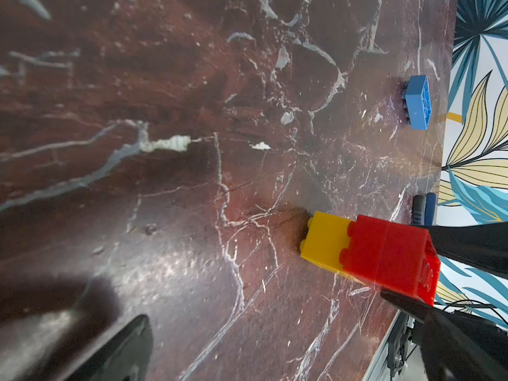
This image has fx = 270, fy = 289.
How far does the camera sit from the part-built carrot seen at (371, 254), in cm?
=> Around 14.8 cm
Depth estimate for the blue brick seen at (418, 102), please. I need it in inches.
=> Around 13.6 in
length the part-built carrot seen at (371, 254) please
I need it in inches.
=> Around 3.2 in
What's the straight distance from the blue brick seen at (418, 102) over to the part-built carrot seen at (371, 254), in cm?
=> Around 26.0 cm
